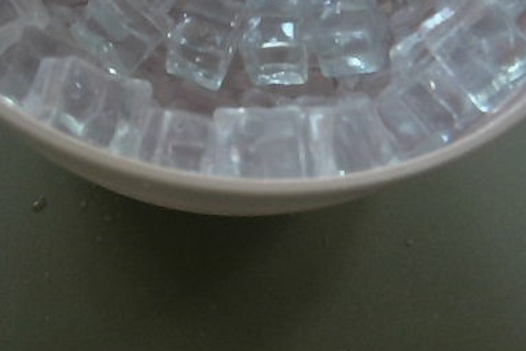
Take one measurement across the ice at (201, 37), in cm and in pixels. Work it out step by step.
Real span ≈ 2.1 cm
Edges: (174, 27), (235, 49)
Span in the image = √((235 − 174)² + (49 − 27)²) = 65 px
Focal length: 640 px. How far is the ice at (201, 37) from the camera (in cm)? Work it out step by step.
Depth = focal length × real span ÷ span in the image = 640 × 2.1 ÷ 65 = 20.7 cm
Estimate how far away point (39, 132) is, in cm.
14.1
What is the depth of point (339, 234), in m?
0.23
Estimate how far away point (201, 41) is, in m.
0.21
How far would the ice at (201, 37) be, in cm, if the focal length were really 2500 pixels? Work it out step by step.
Depth = focal length × real span ÷ span in the image = 2500 × 2.1 ÷ 65 = 80.8 cm
